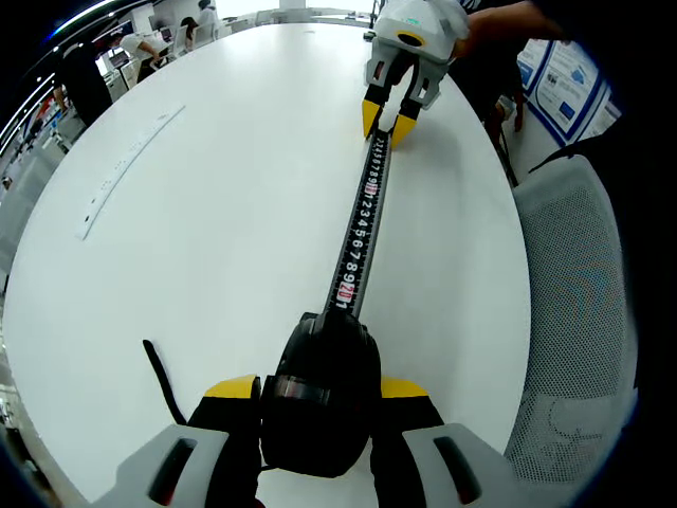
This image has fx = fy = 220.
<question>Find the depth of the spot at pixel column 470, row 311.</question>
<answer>Approx. 0.17 m</answer>
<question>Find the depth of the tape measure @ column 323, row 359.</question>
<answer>Approx. 0.08 m</answer>
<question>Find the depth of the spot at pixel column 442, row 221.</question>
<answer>Approx. 0.21 m</answer>
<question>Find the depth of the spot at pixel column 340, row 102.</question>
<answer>Approx. 0.28 m</answer>
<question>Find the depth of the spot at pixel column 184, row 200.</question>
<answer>Approx. 0.20 m</answer>
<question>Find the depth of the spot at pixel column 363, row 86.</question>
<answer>Approx. 0.31 m</answer>
